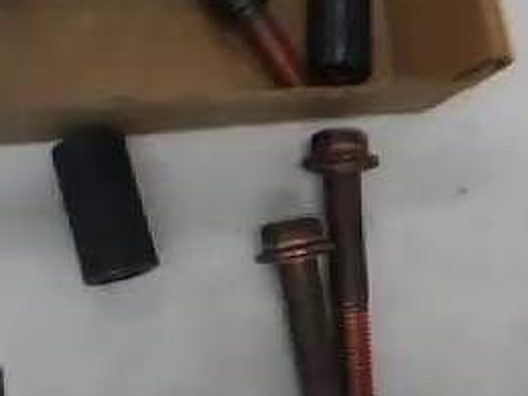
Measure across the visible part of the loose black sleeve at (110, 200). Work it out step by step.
Real size ≈ 1.8 cm
Edges: (66, 212), (141, 193)
Size in pixels = sqrt((141 - 66)^2 + (212 - 193)^2) = 77 px
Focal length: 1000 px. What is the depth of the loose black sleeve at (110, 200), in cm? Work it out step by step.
Distance = focal length * real size / size in pixels = 1000 * 1.8 / 77 = 23.4 cm
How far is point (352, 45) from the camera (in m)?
0.27
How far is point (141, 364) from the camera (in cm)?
23.9
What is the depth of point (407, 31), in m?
0.28
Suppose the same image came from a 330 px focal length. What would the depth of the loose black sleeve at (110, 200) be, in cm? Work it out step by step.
Distance = focal length * real size / size in pixels = 330 * 1.8 / 77 = 7.7 cm
